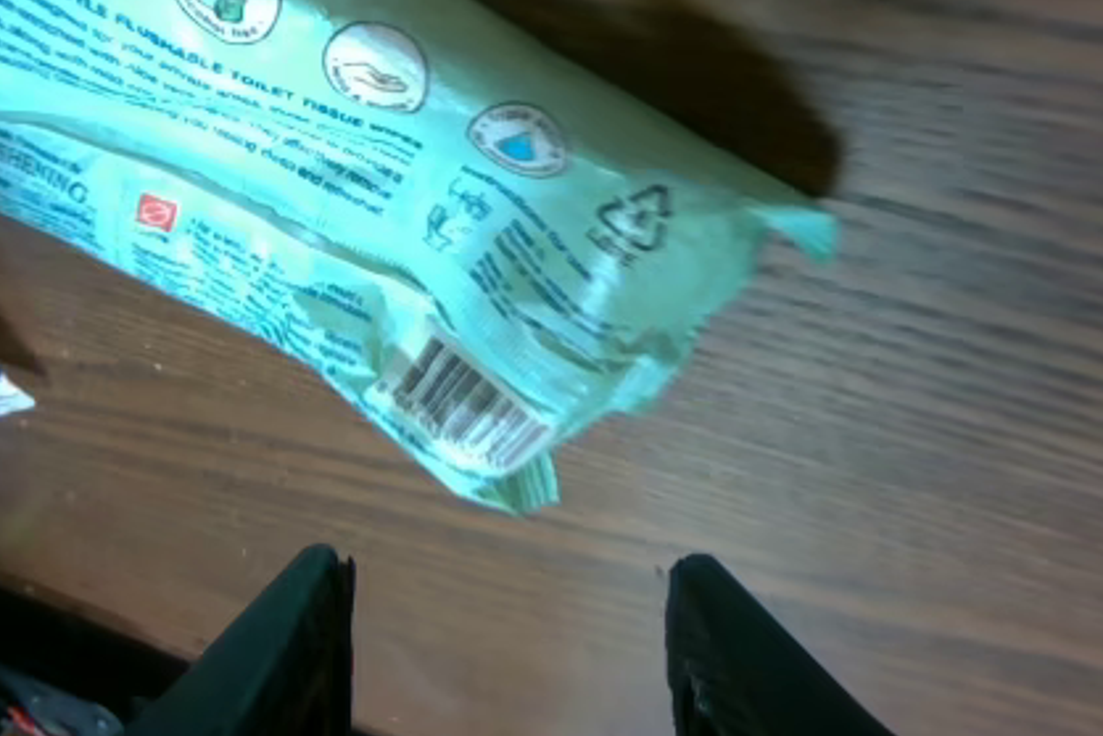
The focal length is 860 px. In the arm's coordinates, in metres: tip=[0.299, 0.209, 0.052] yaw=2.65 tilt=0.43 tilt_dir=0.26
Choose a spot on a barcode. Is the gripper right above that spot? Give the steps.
Barcode: at (465, 397)
Going straight down, the gripper lands at: (611, 381)
Error right in the image ≈ -0.021 m
Error up in the image ≈ -0.008 m
Image right, in the arm's axes = (cos(yaw), sin(yaw)) = (cos(2.65), sin(2.65)) = (-0.882, 0.472)
Image up, in the arm's axes = (-sin(yaw), cos(yaw)) = (-0.472, -0.882)
Move = error right * image right + error up * image up = -0.021 * (-0.882, 0.472) + (-0.008) * (-0.472, -0.882) = (0.022, -0.003) m
Target = tip + move = (0.299, 0.209) + (0.022, -0.003) = (0.321, 0.206) m
Distance to move = sqrt(0.022^2 + (-0.003)^2) = 0.022 m
Lined up (within 0.02 m)? 0.022 >= 0.02, so no
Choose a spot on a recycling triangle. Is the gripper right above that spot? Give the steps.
Recycling triangle: at (637, 220)
Going straight down, the gripper lands at: (611, 381)
Error right in the image ≈ 0.001 m
Error up in the image ≈ 0.027 m
Image right, in the arm's axes = (cos(yaw), sin(yaw)) = (cos(2.65), sin(2.65)) = (-0.882, 0.472)
Image up, in the arm's axes = (-sin(yaw), cos(yaw)) = (-0.472, -0.882)
Move = error right * image right + error up * image up = 0.001 * (-0.882, 0.472) + 0.027 * (-0.472, -0.882) = (-0.014, -0.023) m
Target = tip + move = (0.299, 0.209) + (-0.014, -0.023) = (0.285, 0.186) m
Distance to move = sqrt((-0.014)^2 + (-0.023)^2) = 0.027 m
Lined up (within 0.02 m)? 0.027 >= 0.02, so no
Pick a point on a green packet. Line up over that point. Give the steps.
Green packet: at (331, 207)
Going straight down, the gripper lands at: (611, 381)
Error right in the image ≈ -0.039 m
Error up in the image ≈ 0.022 m
Image right, in the arm's axes = (cos(yaw), sin(yaw)) = (cos(2.65), sin(2.65)) = (-0.882, 0.472)
Image up, in the arm's axes = (-sin(yaw), cos(yaw)) = (-0.472, -0.882)
Move = error right * image right + error up * image up = -0.039 * (-0.882, 0.472) + 0.022 * (-0.472, -0.882) = (0.024, -0.038) m
Target = tip + move = (0.299, 0.209) + (0.024, -0.038) = (0.323, 0.171) m
Distance to move = sqrt(0.024^2 + (-0.038)^2) = 0.045 m
Lined up to begin with (within 0.02 m)? 0.045 >= 0.02, so no
